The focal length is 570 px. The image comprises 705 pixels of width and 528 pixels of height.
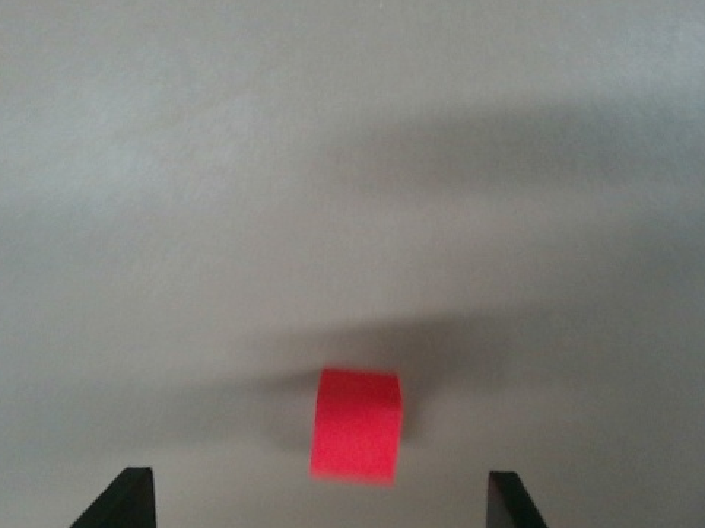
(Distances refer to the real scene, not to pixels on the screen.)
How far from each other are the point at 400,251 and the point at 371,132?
0.048 meters

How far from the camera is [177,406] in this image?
0.246 m

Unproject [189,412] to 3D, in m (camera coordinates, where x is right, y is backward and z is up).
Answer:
(-0.072, -0.246, -0.065)

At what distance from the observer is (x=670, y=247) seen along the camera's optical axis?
0.224 m

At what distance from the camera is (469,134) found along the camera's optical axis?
22.1 cm

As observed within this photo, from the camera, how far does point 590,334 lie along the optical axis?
9.12 inches

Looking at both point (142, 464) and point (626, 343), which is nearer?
point (626, 343)

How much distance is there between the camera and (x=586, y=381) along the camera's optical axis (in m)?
0.235

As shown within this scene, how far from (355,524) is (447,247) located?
131mm

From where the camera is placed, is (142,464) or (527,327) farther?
(142,464)

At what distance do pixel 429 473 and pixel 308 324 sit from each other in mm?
85

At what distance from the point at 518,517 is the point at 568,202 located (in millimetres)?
138

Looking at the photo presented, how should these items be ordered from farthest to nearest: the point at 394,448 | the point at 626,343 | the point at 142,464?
the point at 142,464
the point at 626,343
the point at 394,448

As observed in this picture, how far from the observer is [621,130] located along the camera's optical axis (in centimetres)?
21.8

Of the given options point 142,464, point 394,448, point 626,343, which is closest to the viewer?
point 394,448

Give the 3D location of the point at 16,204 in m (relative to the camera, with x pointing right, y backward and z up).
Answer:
(-0.138, -0.234, 0.024)

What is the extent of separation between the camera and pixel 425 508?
0.246 meters

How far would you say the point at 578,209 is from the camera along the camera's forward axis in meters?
0.223

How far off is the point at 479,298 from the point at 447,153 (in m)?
0.060

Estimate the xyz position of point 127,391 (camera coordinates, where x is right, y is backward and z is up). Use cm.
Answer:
(-9.9, -24.6, -5.6)

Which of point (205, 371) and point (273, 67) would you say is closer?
point (273, 67)

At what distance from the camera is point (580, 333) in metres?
0.232

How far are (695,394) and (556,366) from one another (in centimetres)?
6.0
